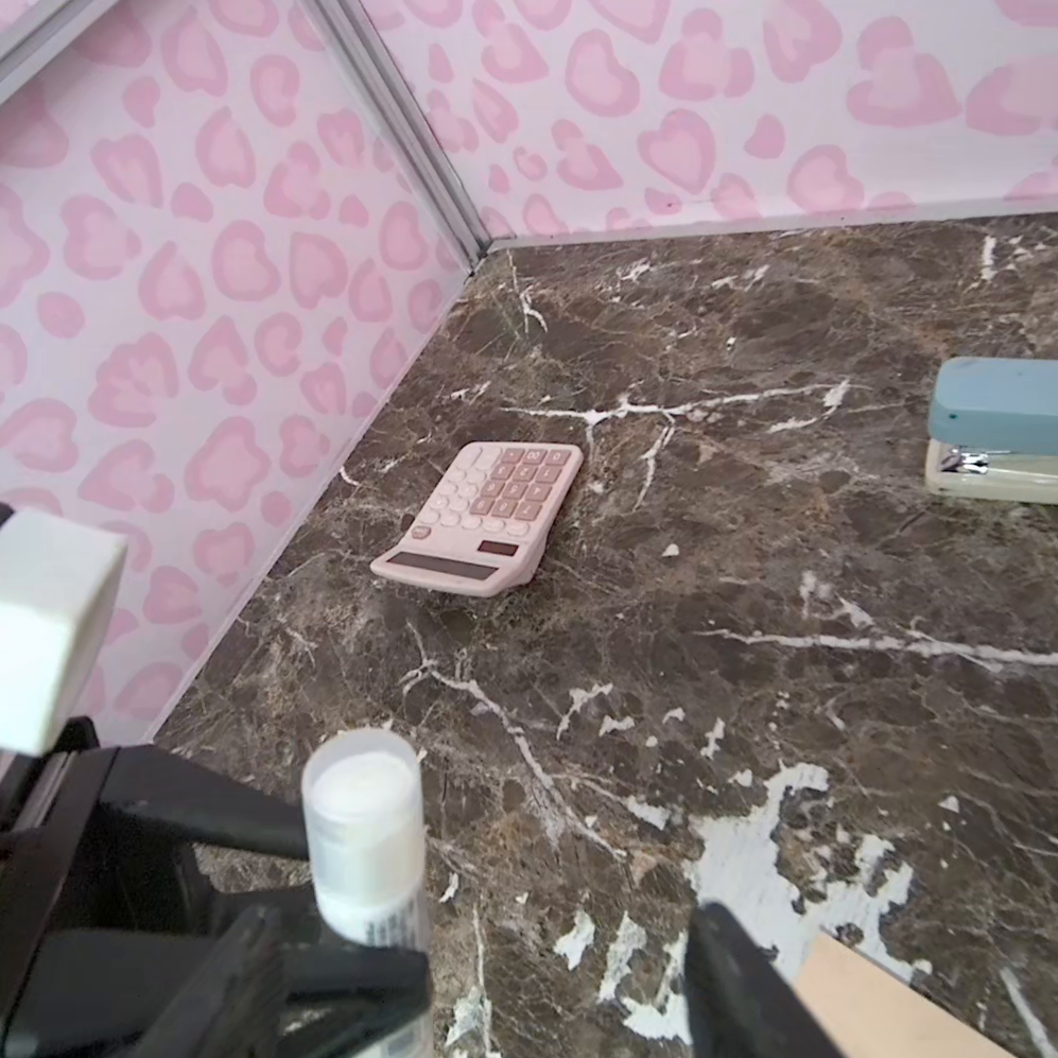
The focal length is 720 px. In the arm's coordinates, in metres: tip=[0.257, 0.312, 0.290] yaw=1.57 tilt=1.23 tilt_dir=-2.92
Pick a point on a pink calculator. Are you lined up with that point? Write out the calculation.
Pink calculator: at (473, 543)
Where the gripper would land if lowered straight down: (839, 1037)
Gap right in the image: about -0.160 m
Gap up in the image: about 0.274 m
Image right, in the arm's axes = (cos(yaw), sin(yaw)) = (cos(1.57), sin(1.57)) = (0.001, 1.000)
Image up, in the arm's axes = (-sin(yaw), cos(yaw)) = (-1.000, 0.001)
Move = gap right * image right + gap up * image up = -0.160 * (0.001, 1.000) + 0.274 * (-1.000, 0.001) = (-0.274, -0.160) m
Target = tip + move = (0.257, 0.312) + (-0.274, -0.160) = (-0.017, 0.152) m
Length of the move = sqrt((-0.274)^2 + (-0.160)^2) = 0.317 m
Lined up (within 0.02 m)? 0.317 >= 0.02, so no
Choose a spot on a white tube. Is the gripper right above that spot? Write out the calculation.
White tube: at (360, 782)
Where the gripper would land if lowered straight down: (839, 1037)
Gap right in the image: about -0.048 m
Gap up in the image: about 0.030 m
Image right, in the arm's axes = (cos(yaw), sin(yaw)) = (cos(1.57), sin(1.57)) = (0.001, 1.000)
Image up, in the arm's axes = (-sin(yaw), cos(yaw)) = (-1.000, 0.001)
Move = gap right * image right + gap up * image up = -0.048 * (0.001, 1.000) + 0.030 * (-1.000, 0.001) = (-0.030, -0.048) m
Target = tip + move = (0.257, 0.312) + (-0.030, -0.048) = (0.227, 0.264) m
Length of the move = sqrt((-0.030)^2 + (-0.048)^2) = 0.057 m
Lined up (within 0.02 m)? 0.057 >= 0.02, so no
